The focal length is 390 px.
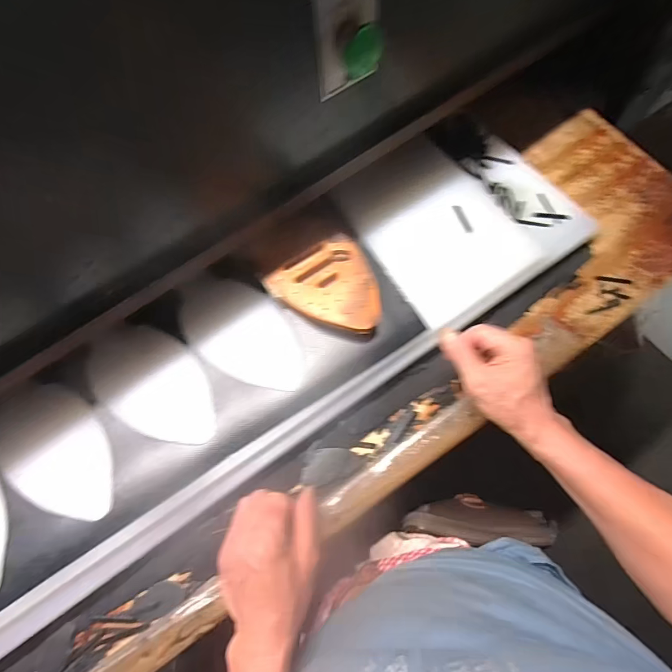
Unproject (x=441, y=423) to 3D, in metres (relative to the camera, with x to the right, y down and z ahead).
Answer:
(0.116, 0.096, 0.431)

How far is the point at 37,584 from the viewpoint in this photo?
0.37 m

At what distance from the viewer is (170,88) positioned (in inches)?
16.13

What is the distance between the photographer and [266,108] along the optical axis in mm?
480

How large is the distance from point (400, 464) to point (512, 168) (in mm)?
417

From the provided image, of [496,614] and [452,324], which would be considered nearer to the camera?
[496,614]

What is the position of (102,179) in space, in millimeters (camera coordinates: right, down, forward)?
(-214, -143, 360)

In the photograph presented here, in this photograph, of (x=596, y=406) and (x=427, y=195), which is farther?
(x=596, y=406)

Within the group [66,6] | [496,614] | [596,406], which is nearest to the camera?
[496,614]

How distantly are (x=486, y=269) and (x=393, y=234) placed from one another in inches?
4.68

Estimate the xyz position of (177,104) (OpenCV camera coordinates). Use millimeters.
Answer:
(-168, -246, 418)

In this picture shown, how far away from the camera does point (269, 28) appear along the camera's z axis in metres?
0.46

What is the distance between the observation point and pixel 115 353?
433mm

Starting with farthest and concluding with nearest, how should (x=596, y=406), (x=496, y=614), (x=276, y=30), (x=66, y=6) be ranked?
(x=596, y=406) → (x=276, y=30) → (x=66, y=6) → (x=496, y=614)

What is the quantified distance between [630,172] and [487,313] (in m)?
0.32

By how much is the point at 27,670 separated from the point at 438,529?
0.43 metres

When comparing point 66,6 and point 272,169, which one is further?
point 272,169

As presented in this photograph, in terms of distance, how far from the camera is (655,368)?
1.31m

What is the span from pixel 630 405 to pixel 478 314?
1.26 meters

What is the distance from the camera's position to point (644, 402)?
4.405ft

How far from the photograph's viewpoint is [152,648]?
1.192 feet

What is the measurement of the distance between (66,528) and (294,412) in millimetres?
240

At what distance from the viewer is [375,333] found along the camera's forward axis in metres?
0.43
